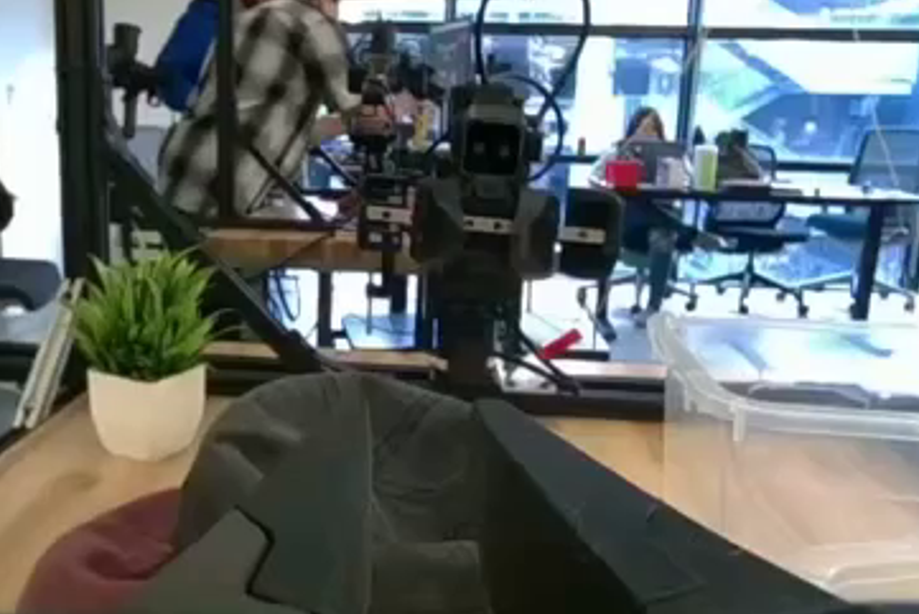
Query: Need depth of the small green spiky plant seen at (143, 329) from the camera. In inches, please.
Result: 24.3 in.
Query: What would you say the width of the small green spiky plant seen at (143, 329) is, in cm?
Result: I'd put it at 9.8 cm.
